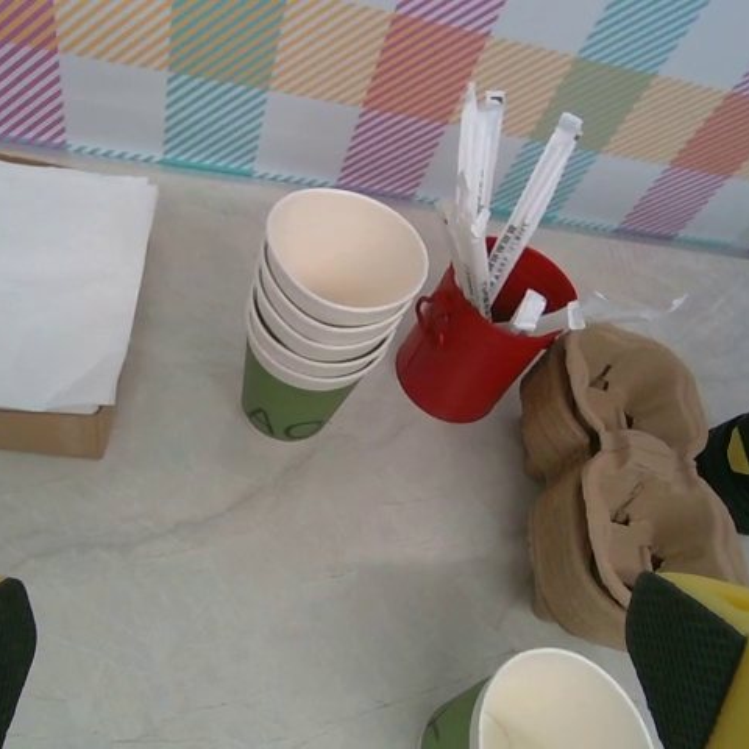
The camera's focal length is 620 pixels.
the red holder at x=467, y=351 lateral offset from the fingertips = right 0.10 meters
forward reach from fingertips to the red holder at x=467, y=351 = 0.32 meters
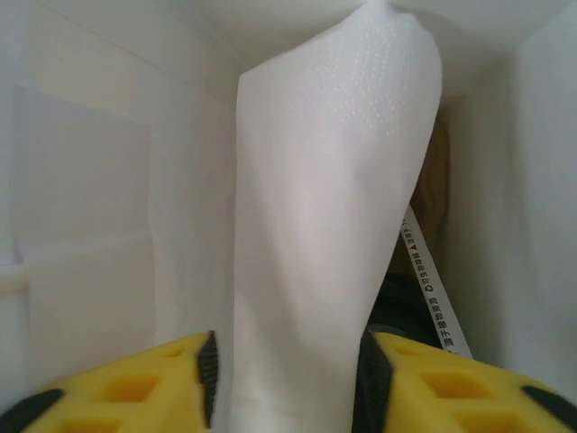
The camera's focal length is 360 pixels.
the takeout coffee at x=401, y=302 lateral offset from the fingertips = right 0.06 meters
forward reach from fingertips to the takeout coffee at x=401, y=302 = 0.08 meters
